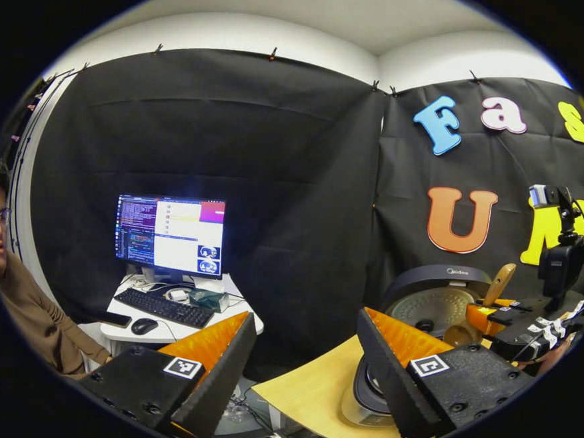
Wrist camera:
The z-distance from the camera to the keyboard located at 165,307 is 0.506 m.
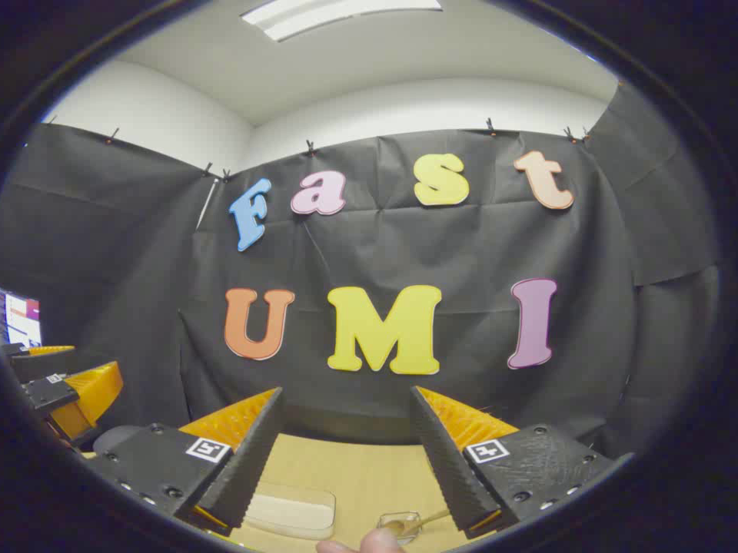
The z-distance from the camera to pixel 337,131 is 1.972 m.
